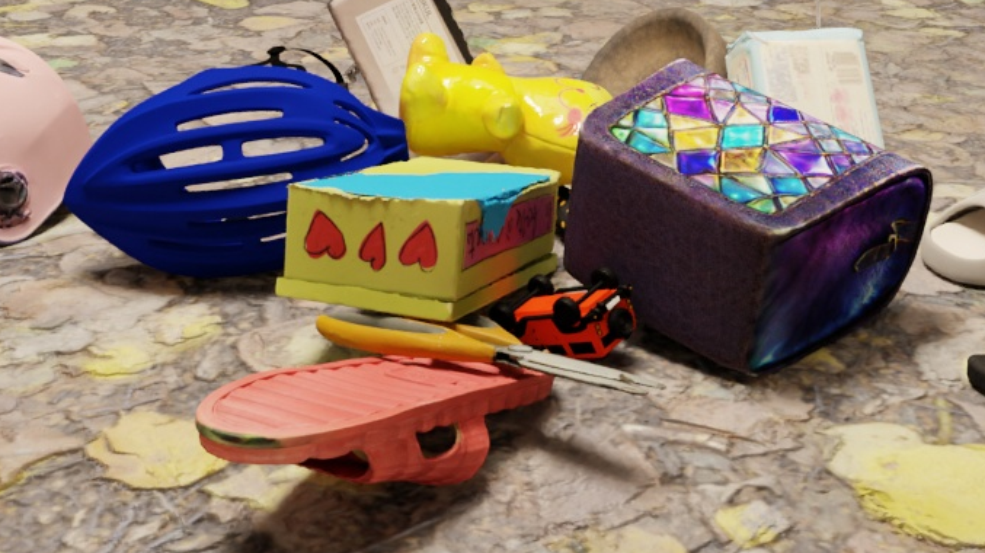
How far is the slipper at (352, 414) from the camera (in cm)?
73.0
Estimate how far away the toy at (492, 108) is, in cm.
106.7
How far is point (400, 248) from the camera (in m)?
0.86
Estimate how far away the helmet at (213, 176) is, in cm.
102.4
